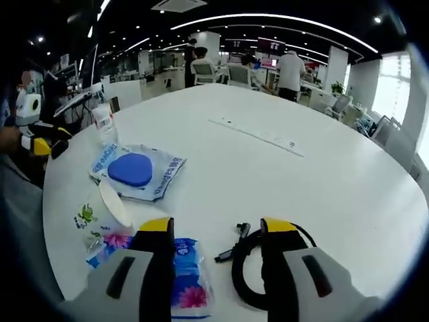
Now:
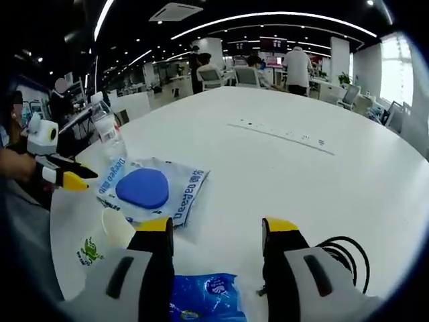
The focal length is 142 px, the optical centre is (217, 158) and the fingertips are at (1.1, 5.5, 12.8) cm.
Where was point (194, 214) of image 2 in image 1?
[170, 191]
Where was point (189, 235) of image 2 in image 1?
[165, 207]
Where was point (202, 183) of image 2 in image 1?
[179, 168]
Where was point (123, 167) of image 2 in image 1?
[114, 151]
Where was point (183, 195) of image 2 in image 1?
[163, 176]
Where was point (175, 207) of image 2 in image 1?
[156, 185]
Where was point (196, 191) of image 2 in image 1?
[173, 173]
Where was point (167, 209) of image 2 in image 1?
[149, 187]
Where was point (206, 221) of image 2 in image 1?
[179, 198]
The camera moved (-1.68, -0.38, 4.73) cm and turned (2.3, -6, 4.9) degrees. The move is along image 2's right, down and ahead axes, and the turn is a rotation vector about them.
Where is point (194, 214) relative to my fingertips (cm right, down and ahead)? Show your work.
In image 1: (170, 191)
Lens distortion: small
With the camera's turn undone = (170, 191) rotated by (-2.3, 6, -4.9) degrees = (189, 199)
Disparity in y = 199 - 214 = -15 px
Pixels from centre = 199 - 158 = 41 px
Depth = (focal length * move down - pixels from centre * move ahead) / disparity = (142 * (-0.38) - 41 * 4.73) / (-15) = (-53.96 - 193.93) / (-15) = -247.89 / (-15) = 16.5 cm
Right of the camera ≈ -2.8 cm
Down from the camera ≈ 7.1 cm
From the fingertips = (right, down, depth) - fingertips = (-2.8, 7.1, 16.5) - (1.1, 5.5, 12.8) = (-3.9, 1.6, 3.7) cm
Between the fingers? no
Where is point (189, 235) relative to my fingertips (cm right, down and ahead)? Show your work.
In image 1: (165, 207)
Lens distortion: too large to triangulate
Depth ≈ 14.7 cm
Right of the camera ≈ -3.3 cm
Down from the camera ≈ 9.2 cm
From the fingertips = (right, down, depth) - fingertips = (-3.3, 9.2, 14.7) - (1.1, 5.5, 12.8) = (-4.4, 3.7, 1.9) cm
Between the fingers? no
